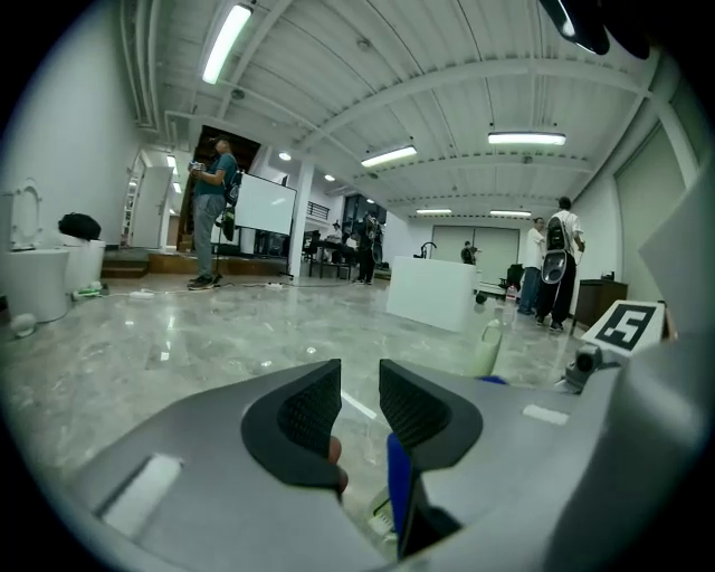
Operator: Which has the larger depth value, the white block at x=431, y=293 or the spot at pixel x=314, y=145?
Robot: The spot at pixel x=314, y=145 is farther.
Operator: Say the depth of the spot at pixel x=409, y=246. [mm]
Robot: The depth is 6835 mm.
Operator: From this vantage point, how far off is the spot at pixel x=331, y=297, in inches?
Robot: 76.7 in or so.
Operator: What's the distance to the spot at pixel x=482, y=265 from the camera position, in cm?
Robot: Roughly 560.2 cm.
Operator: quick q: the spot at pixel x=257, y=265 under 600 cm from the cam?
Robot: yes
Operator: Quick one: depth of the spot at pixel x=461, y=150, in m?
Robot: About 2.429 m from the camera.
